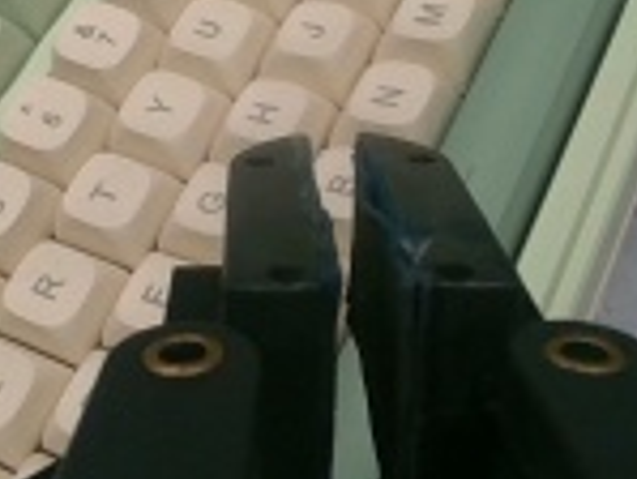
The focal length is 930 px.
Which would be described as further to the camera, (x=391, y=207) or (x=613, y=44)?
(x=613, y=44)

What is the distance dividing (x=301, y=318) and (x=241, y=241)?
0.46 inches

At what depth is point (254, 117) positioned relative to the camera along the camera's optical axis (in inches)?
6.31

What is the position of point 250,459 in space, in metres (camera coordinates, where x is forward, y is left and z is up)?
(0.066, 0.005, -0.016)

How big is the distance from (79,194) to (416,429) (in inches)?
3.56

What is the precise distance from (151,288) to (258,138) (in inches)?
1.26

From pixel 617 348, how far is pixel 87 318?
93 millimetres

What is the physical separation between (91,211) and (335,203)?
0.137ft

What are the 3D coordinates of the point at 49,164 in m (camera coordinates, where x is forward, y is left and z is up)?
(0.162, 0.047, 0.013)

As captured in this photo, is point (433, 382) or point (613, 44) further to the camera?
point (613, 44)

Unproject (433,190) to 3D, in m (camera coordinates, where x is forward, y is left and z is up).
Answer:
(0.100, -0.012, 0.005)

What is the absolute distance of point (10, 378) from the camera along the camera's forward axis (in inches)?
5.60

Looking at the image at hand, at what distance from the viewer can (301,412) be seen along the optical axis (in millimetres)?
85

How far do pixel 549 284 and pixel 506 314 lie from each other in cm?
6.2

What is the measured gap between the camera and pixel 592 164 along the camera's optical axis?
0.500 ft

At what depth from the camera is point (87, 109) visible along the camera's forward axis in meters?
0.165

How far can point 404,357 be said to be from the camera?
0.281ft

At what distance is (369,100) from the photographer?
158mm

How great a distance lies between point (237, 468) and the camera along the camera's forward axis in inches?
2.53

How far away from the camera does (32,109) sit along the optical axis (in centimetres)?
16.6
